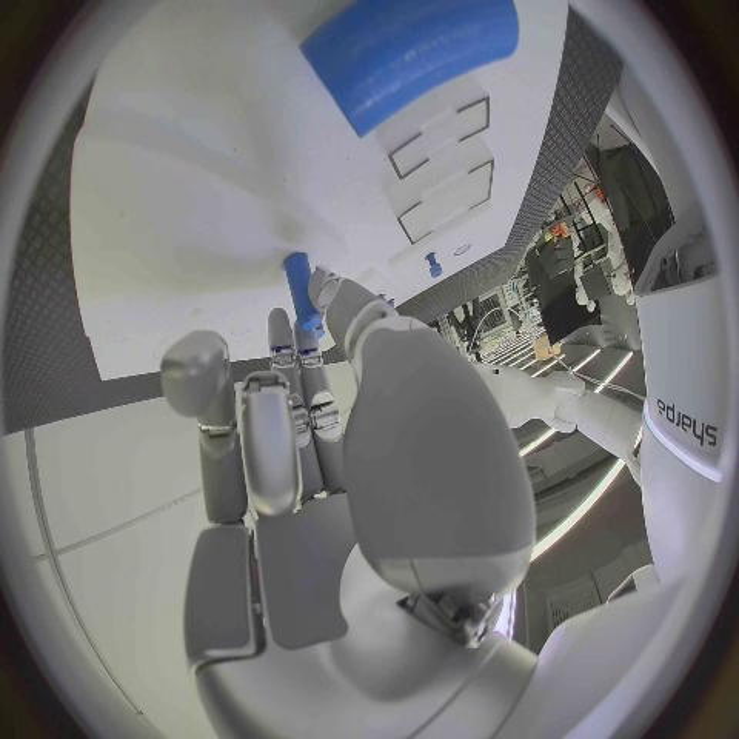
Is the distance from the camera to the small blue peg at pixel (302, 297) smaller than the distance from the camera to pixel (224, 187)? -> nope
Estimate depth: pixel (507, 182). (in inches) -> 5.1 in.
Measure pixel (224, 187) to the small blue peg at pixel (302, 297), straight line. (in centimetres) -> Roughly 6.5 cm in a straight line.
